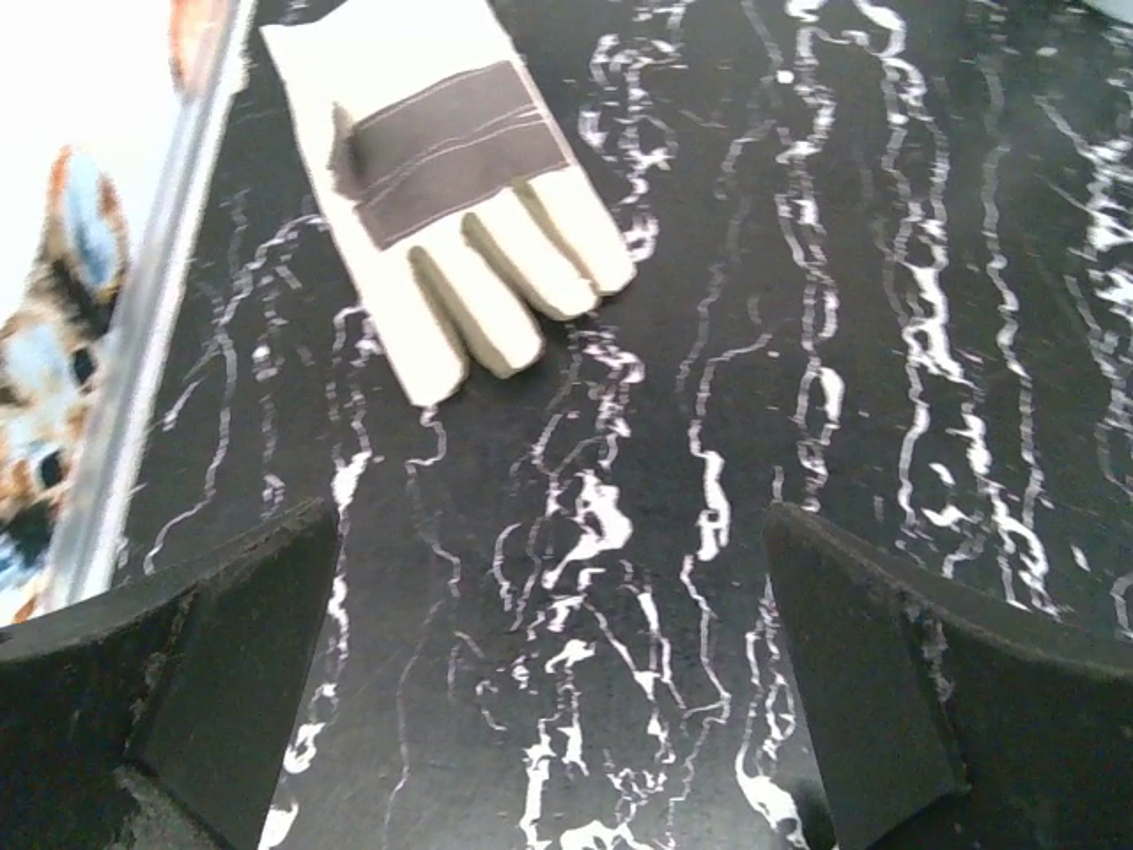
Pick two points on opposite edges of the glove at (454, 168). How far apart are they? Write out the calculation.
Physical size ~ 13.4 cm
Edge pixels: (330, 228), (552, 122)
Size in pixels = sqrt((552 - 330)**2 + (228 - 122)**2) = 246 px
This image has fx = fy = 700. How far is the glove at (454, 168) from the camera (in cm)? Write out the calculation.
Distance = focal length * physical size / size in pixels = 700 * 13.4 / 246 = 38.1 cm
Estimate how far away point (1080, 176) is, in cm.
36.7
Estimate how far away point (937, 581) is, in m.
0.098
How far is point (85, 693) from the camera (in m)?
0.071
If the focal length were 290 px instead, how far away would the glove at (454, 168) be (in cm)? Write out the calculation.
Distance = focal length * physical size / size in pixels = 290 * 13.4 / 246 = 15.8 cm
